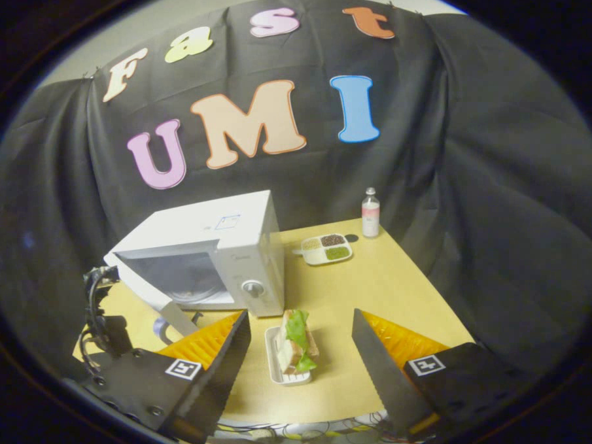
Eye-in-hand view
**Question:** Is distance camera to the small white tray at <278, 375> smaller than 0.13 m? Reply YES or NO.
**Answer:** NO

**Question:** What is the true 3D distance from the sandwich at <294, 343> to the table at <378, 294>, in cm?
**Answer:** 29 cm

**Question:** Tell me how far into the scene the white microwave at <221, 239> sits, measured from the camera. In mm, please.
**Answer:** 371 mm

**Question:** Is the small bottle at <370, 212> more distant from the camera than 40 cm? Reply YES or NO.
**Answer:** YES

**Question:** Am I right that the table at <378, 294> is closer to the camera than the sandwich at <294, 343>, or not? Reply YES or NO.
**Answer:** NO

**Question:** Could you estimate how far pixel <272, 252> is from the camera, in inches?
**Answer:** 18 in

